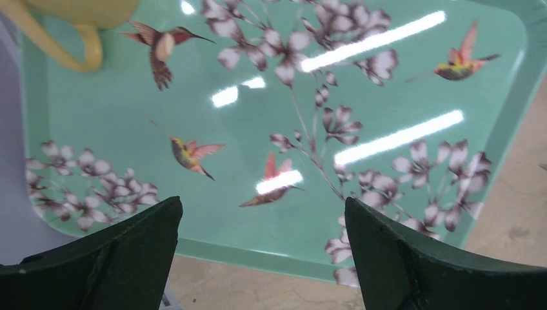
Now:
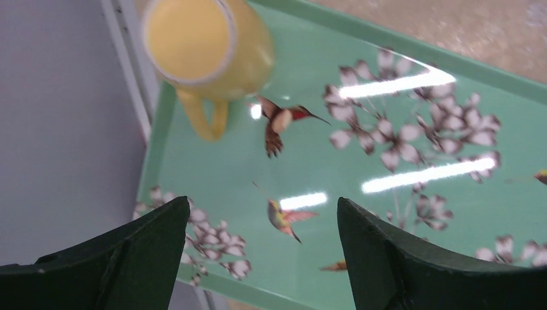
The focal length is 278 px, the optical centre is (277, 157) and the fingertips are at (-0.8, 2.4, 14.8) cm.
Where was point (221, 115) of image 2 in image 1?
[92, 45]
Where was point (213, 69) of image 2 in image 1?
out of view
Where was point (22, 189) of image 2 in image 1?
out of view
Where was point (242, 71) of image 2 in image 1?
out of view
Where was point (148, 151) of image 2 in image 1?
[24, 99]
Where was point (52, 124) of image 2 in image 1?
out of view
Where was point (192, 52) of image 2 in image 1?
out of view
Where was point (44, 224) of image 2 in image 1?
out of view
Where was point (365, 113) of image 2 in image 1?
[249, 25]
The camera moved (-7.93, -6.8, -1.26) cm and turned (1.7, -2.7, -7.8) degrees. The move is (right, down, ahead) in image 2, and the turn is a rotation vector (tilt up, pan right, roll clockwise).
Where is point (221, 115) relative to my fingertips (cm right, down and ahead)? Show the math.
Match in image 1: (92, 45)
Lens distortion: small
With the camera's turn undone = (92, 45) rotated by (-1.7, 2.7, 7.8) degrees = (128, 35)
Shift in x = 128 − 221 = -93 px
Pixels from centre = 128 − 277 = -149 px
Depth = (focal length × move right − pixels from centre × move ahead) / shift = (278 × (-7.93) − (-149) × (-1.26)) / (-93) = (-2204.54 − 187.74) / (-93) = -2392.28 / (-93) = 25.7 cm
Right of the camera = (x − centre x) × depth / focal length = (221 − 277) × 25.7 / 278 = -5.2 cm
Down from the camera = (y − centre y) × depth / focal length = (115 − 157) × 25.7 / 278 = -3.9 cm
Offset = (right, down, depth) − fingertips = (-5.2, -3.9, 25.7) − (-0.8, 2.4, 14.8) = (-4.4, -6.3, 10.9) cm
Between the fingers? no
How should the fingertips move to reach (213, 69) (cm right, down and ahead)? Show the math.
Match in image 1: out of view, so can't triangulate
Depth ≈ 15.9 cm
Right of the camera = (x − centre x) × depth / focal length = (213 − 277) × 15.9 / 278 = -3.7 cm
Down from the camera = (y − centre y) × depth / focal length = (69 − 157) × 15.9 / 278 = -5.0 cm
Offset = (right, down, depth) − fingertips = (-3.7, -5.0, 15.9) − (-0.8, 2.4, 14.8) = (-2.9, -7.4, 1.1) cm
Between the fingers? no
